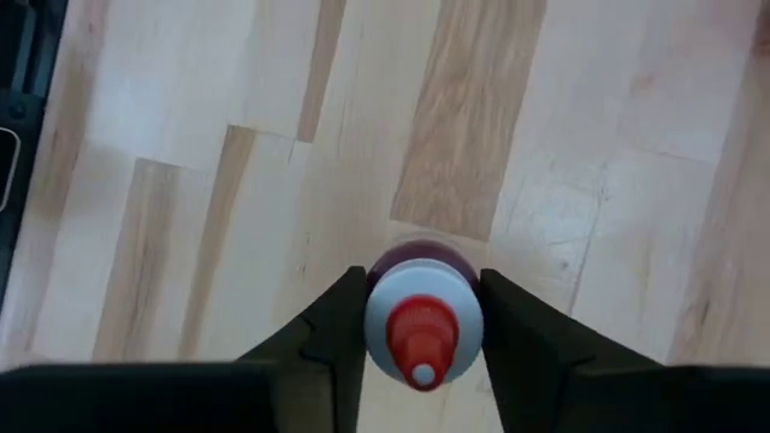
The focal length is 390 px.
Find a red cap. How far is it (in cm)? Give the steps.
Location: (424, 332)
Edges: (422, 295), (422, 390)
Apparent size = 390 - 295 = 95 px
Physical size ≈ 1.8 cm
Distance from the camera = focal length * physical size / apparent size = 390 * 1.8 / 95 = 7.4 cm
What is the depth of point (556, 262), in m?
0.174
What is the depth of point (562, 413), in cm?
6.1
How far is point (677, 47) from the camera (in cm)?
16.9
